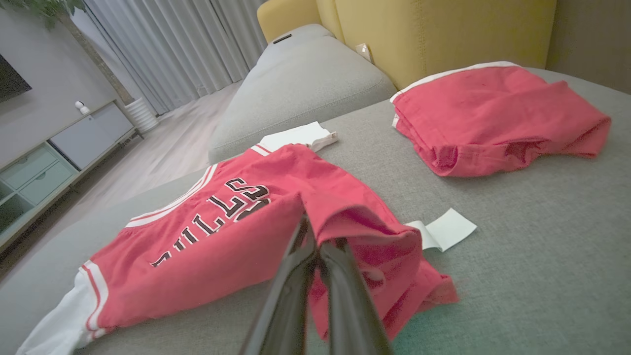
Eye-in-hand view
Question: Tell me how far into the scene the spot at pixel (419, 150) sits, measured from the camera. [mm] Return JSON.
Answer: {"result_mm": 257}

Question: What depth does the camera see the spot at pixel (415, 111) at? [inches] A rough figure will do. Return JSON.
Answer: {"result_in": 11}

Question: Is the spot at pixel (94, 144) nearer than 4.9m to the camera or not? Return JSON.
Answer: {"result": true}

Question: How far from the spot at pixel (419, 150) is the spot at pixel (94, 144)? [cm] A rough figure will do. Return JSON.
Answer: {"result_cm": 293}

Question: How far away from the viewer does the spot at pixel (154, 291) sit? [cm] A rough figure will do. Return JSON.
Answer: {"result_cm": 18}

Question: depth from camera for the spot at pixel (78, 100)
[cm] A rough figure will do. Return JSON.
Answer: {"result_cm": 247}

